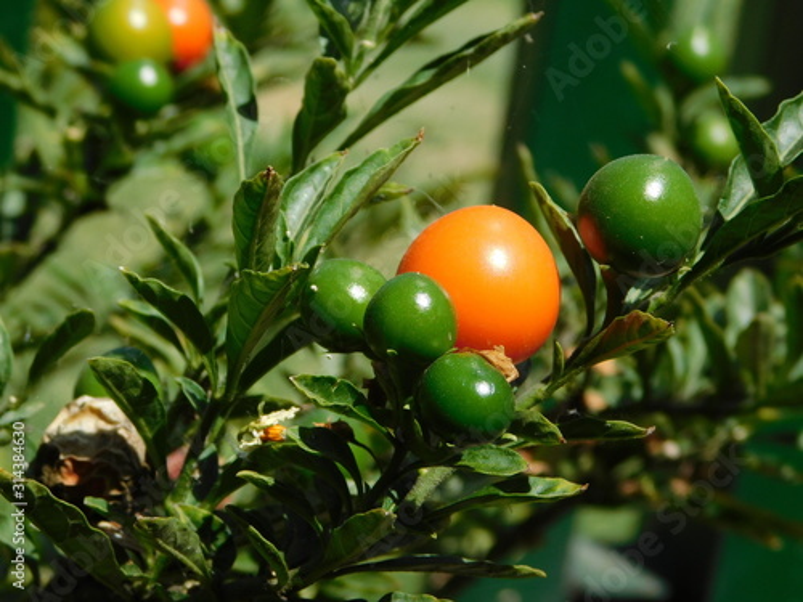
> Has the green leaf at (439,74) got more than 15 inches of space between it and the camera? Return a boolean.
false
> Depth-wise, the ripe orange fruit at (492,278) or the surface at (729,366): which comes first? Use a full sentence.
Between the ripe orange fruit at (492,278) and the surface at (729,366), the one closer to the camera is the ripe orange fruit at (492,278).
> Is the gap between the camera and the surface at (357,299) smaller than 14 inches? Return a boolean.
true
